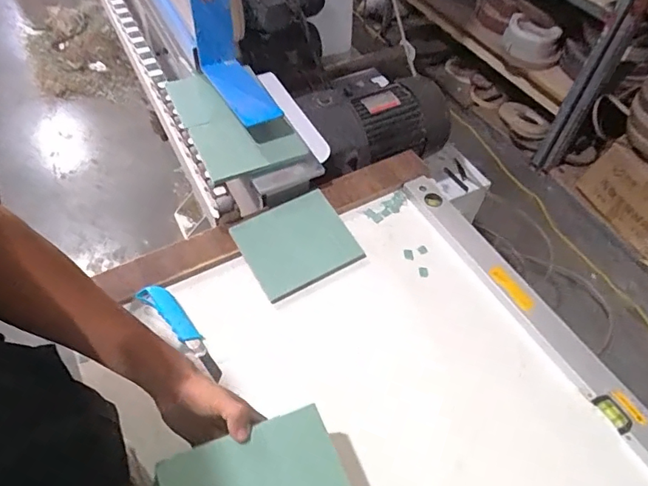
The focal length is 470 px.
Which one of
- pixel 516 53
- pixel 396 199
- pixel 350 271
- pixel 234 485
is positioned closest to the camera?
pixel 234 485

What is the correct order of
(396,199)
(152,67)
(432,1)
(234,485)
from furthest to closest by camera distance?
1. (432,1)
2. (152,67)
3. (396,199)
4. (234,485)

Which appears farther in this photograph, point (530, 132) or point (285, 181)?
point (530, 132)

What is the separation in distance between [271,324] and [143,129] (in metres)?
1.749

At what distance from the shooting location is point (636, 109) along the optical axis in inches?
72.41

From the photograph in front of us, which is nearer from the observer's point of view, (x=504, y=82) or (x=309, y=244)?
(x=309, y=244)

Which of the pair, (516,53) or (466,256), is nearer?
(466,256)

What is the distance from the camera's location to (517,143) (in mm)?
2245

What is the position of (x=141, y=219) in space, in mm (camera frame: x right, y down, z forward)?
(-788, -103, 1993)

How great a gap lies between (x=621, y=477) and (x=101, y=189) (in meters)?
2.071

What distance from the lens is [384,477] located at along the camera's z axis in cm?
72.0

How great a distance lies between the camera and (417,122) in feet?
3.704

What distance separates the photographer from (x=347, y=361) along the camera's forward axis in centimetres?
76.2

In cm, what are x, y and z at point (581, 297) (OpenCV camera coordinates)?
(95.7, 20.5, 181.4)

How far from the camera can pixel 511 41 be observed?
2.156m

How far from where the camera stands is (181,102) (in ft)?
3.115

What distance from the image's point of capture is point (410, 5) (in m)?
2.630

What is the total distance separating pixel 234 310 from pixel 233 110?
0.393 m

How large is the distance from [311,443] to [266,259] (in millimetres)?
364

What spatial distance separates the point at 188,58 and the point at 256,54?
0.510ft

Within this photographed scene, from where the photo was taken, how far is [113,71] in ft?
7.698

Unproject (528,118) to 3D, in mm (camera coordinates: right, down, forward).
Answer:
(933, -570, 2218)

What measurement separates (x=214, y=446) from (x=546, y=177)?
2080mm
